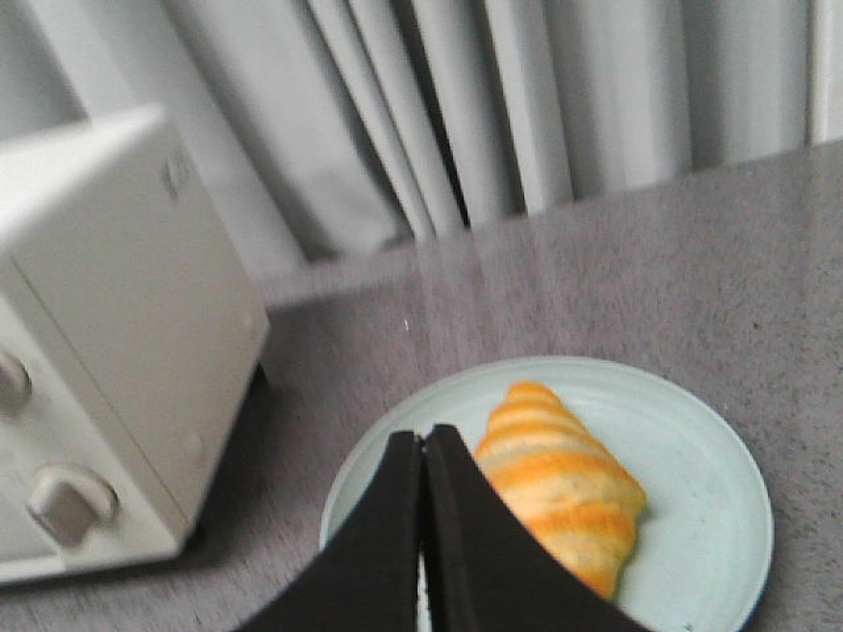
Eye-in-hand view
Q1. I'm trying to aim at the pale green plate seen at column 694, row 576 — tell me the sideways and up/down shift. [centimetres] Format: JSON Count right and up as positive.
A1. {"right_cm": 11.7, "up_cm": -13.9}

Q2. How far do the fingertips need to slide left or right to match up with the bread seen at column 557, row 477 in centimetres? Format: JSON Count right as positive.
A2. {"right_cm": 5.9}

Q3. How far forward of the tool tip is the pale green plate seen at column 694, row 576, along the tool axis in centimetres? Format: JSON
A3. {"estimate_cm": 12.1}

Q4. The bread seen at column 557, row 477 — how far ahead of the fingertips along the approach axis in centimetres? Format: JSON
A4. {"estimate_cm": 13.9}

